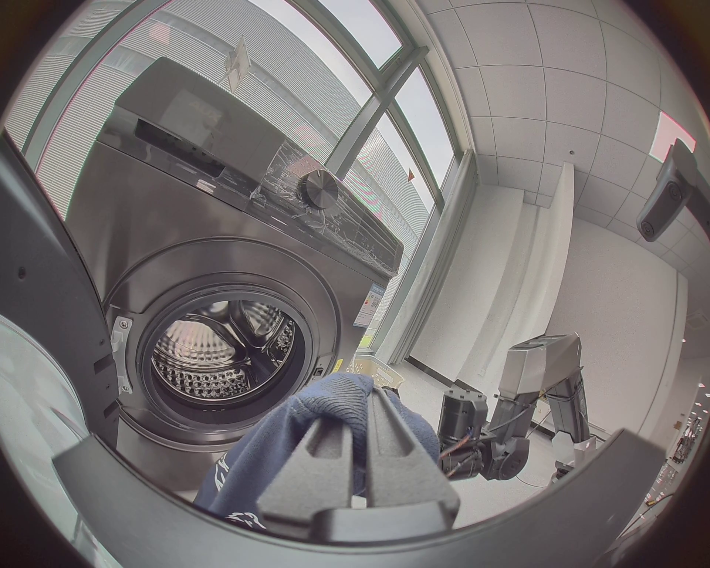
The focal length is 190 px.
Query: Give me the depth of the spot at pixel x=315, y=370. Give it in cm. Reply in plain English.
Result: The estimated depth of the spot at pixel x=315, y=370 from the camera is 41.9 cm.
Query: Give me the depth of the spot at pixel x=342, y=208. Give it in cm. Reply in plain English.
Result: The estimated depth of the spot at pixel x=342, y=208 from the camera is 31.3 cm.
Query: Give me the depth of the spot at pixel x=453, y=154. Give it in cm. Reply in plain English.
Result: The estimated depth of the spot at pixel x=453, y=154 from the camera is 202.2 cm.
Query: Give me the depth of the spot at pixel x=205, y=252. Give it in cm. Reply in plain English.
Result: The estimated depth of the spot at pixel x=205, y=252 from the camera is 20.1 cm.
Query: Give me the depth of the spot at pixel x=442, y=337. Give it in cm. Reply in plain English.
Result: The estimated depth of the spot at pixel x=442, y=337 from the camera is 227.3 cm.
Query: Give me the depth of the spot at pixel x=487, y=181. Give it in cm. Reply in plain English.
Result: The estimated depth of the spot at pixel x=487, y=181 from the camera is 223.2 cm.
